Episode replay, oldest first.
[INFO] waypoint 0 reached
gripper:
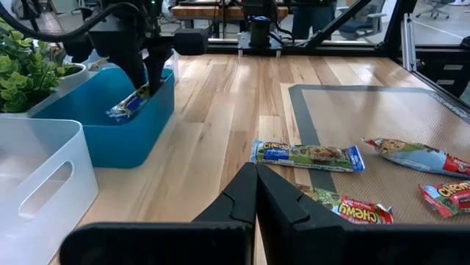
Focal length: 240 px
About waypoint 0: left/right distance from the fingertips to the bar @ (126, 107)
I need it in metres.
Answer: I'd say 0.164 m to the left.
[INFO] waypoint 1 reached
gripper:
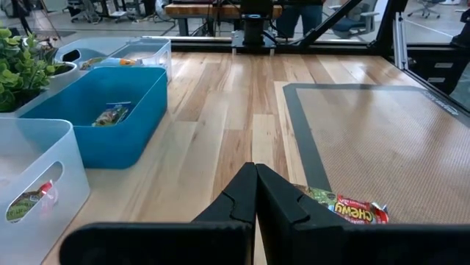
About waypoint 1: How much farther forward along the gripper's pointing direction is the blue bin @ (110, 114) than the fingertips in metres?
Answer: Looks like 0.276 m.
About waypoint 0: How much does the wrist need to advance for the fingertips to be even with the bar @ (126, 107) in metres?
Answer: Around 0.225 m to go.
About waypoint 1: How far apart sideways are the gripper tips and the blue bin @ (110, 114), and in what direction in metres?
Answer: It's 0.217 m to the left.
